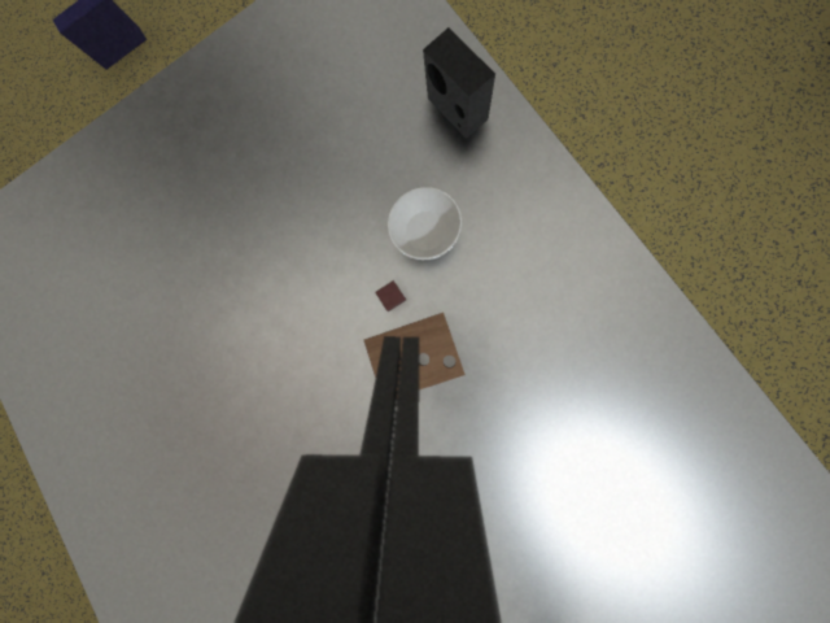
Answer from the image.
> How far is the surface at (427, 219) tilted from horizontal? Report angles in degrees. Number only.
0
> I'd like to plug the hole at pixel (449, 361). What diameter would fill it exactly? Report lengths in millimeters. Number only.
16
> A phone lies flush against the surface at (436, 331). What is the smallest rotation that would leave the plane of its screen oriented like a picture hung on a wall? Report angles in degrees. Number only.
90
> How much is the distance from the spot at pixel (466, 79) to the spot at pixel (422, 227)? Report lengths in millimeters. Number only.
175
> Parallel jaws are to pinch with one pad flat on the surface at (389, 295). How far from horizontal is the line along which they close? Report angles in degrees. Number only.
90
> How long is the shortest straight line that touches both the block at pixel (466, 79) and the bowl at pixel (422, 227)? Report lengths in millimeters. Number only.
94
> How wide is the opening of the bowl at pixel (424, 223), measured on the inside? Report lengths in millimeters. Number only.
90
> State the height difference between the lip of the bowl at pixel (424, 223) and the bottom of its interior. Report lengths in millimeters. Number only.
29
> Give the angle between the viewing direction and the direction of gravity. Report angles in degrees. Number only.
8
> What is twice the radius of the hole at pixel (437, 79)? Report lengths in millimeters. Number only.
38
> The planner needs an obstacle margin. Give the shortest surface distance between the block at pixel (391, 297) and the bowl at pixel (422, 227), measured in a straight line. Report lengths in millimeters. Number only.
37
